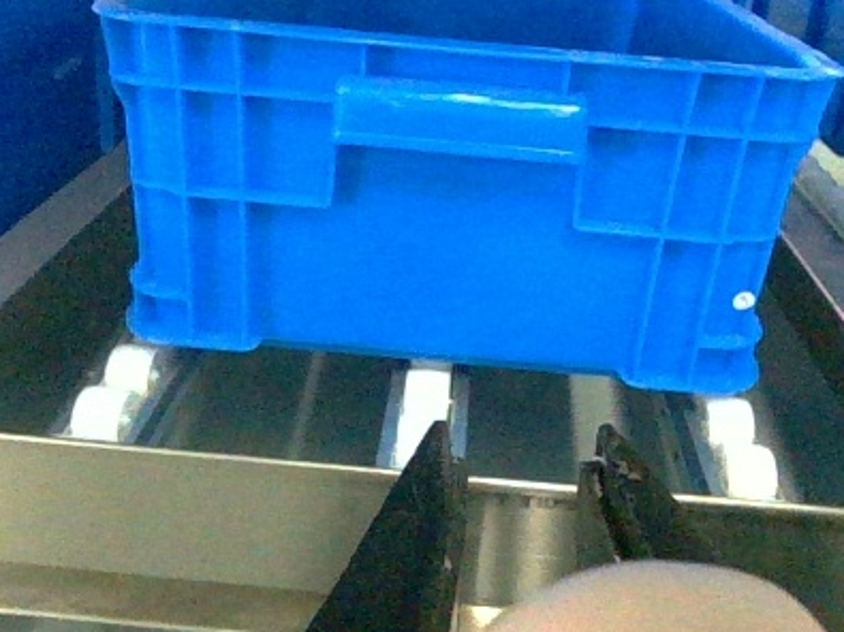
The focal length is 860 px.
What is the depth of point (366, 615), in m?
0.071
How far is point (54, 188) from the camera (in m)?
0.533
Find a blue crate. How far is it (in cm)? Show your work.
Pixel: (402, 159)
Edge pixels: (127, 124), (789, 184)
Span in the image = sqrt((789 - 127)^2 + (184 - 124)^2) = 665 px
Actual span: about 28.2 cm
Distance from the camera = focal length * actual span / span in the image = 860 * 28.2 / 665 = 36.5 cm
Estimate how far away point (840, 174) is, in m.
0.789
